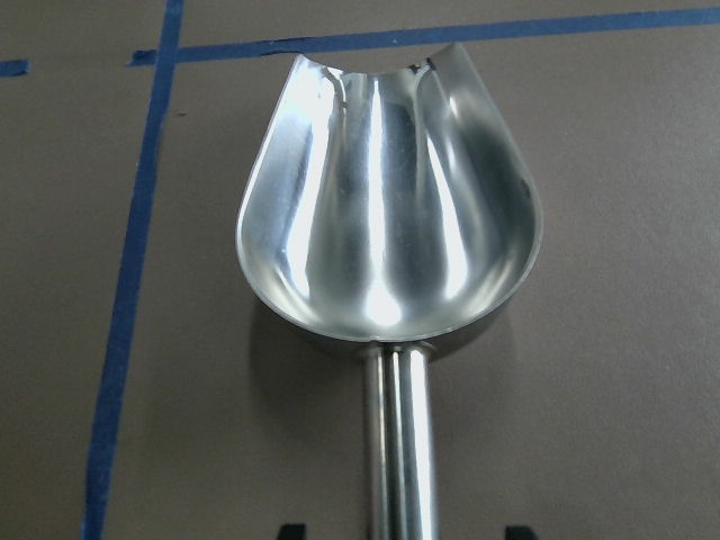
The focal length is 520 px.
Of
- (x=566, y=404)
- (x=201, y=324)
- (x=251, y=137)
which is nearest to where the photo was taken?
(x=566, y=404)

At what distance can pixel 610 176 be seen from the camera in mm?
217

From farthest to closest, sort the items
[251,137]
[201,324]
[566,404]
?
1. [251,137]
2. [201,324]
3. [566,404]

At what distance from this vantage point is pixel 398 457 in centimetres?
15.3

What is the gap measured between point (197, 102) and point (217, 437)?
0.154m

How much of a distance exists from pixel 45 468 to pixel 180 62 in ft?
0.623

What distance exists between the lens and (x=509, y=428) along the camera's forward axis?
0.181 metres

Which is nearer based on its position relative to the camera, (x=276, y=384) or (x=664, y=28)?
(x=276, y=384)

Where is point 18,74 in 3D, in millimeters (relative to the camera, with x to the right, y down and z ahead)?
(-174, -98, 263)

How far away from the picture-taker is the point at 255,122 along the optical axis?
0.789ft

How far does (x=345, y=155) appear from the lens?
0.705 feet

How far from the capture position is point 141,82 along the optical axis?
0.254 meters

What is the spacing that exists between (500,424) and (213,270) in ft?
0.411

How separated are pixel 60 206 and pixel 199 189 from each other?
6.3 cm

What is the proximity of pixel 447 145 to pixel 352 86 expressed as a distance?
5.0 centimetres

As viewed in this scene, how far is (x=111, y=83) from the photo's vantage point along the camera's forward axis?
0.838 ft

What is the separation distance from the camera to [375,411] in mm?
161

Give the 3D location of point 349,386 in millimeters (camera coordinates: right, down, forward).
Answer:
(-4, 43, 190)

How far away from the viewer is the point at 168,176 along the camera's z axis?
0.761 feet

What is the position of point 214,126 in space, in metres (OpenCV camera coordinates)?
(-0.068, -0.066, 0.241)

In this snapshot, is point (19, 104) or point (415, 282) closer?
point (415, 282)

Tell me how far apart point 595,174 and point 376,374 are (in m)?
0.131

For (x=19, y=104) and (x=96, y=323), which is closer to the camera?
(x=96, y=323)
